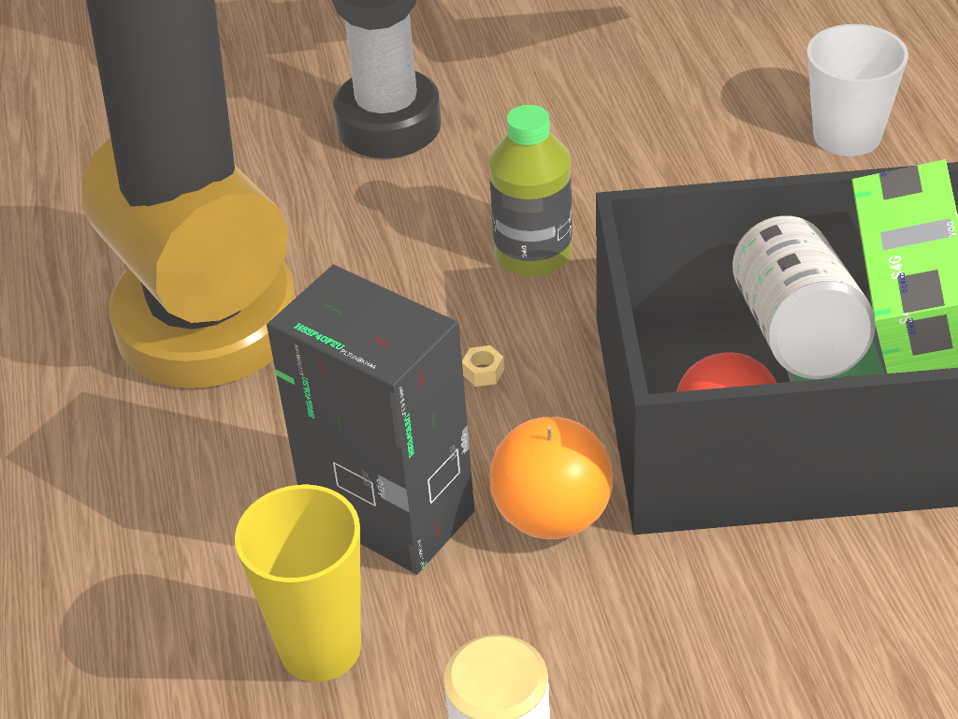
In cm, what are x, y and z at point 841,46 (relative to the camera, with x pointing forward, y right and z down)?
(135.7, 28.7, -24.8)

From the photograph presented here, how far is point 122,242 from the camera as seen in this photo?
1.157 meters

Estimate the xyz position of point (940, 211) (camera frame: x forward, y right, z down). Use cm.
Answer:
(107.1, 28.9, -9.3)

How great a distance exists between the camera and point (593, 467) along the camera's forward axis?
1.061m

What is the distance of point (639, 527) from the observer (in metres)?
1.095

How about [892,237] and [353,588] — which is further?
[892,237]

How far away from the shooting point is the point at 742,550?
1086 millimetres

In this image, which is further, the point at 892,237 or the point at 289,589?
the point at 892,237

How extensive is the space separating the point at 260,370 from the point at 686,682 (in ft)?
1.288

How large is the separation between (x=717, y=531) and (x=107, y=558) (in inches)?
15.50

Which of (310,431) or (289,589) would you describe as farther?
(310,431)

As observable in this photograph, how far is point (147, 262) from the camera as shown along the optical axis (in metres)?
1.132

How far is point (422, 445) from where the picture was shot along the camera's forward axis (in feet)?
3.350

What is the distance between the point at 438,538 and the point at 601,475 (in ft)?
0.370

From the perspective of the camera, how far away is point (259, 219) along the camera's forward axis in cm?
115.2

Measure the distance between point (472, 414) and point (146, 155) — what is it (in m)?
0.281

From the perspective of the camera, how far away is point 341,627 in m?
0.998

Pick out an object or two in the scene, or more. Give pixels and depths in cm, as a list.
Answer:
- box (377, 411): 99.1 cm
- can (803, 298): 103.9 cm
